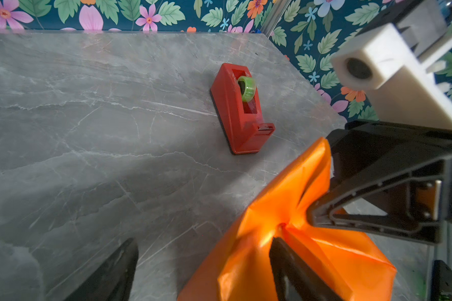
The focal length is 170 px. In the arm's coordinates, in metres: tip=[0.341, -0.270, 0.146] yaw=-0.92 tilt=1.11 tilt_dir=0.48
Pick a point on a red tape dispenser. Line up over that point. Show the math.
Red tape dispenser: at (244, 110)
Going straight down, the gripper lands at: (170, 262)
Offset right in the image ≈ 0.095 m
Offset up in the image ≈ 0.216 m
Image right, in the arm's axes = (cos(yaw), sin(yaw)) = (cos(-0.92), sin(-0.92)) = (0.606, -0.796)
Image up, in the arm's axes = (-sin(yaw), cos(yaw)) = (0.796, 0.606)
Move = offset right × image right + offset up × image up = 0.095 × (0.606, -0.796) + 0.216 × (0.796, 0.606) = (0.230, 0.055) m
Goal = tip + move = (0.341, -0.270) + (0.230, 0.055) = (0.571, -0.215) m
Length of the move = √(0.230² + 0.055²) = 0.236 m
Lined up to begin with (within 0.02 m)? 0.236 ≥ 0.02, so no
